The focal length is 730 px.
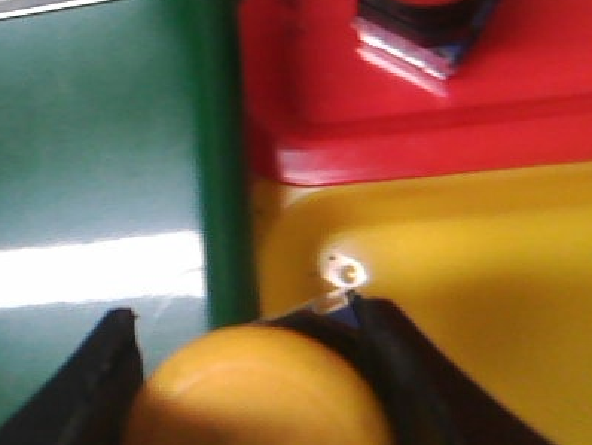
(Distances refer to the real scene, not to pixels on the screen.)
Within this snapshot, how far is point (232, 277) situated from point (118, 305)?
3.0 centimetres

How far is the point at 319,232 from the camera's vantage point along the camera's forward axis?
236 millimetres

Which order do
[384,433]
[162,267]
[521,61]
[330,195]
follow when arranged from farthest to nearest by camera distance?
[521,61]
[330,195]
[162,267]
[384,433]

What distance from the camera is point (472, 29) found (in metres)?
0.215

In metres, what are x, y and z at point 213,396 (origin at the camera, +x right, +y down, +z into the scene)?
(-0.010, 0.022, 0.093)

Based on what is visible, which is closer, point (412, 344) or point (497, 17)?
point (412, 344)

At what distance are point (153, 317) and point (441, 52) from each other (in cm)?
11.5

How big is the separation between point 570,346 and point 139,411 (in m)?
0.174

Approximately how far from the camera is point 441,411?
84 millimetres

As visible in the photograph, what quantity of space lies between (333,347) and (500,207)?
0.463 feet

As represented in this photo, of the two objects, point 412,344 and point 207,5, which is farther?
point 207,5

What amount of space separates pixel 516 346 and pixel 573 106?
2.97 inches

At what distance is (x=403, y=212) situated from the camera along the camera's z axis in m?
0.237

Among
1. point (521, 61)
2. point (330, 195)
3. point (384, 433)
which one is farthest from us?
point (521, 61)

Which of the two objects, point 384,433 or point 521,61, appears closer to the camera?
point 384,433

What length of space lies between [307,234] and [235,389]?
0.462 ft

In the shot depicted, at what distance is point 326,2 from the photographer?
0.824ft

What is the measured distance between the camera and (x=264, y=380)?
92 mm

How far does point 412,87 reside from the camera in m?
0.245

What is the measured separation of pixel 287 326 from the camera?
10.9 cm

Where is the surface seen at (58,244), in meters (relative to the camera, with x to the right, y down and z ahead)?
(-0.062, 0.006, 0.188)

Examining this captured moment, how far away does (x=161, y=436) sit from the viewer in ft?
0.308

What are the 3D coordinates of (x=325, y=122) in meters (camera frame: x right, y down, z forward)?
(0.010, -0.034, 0.246)
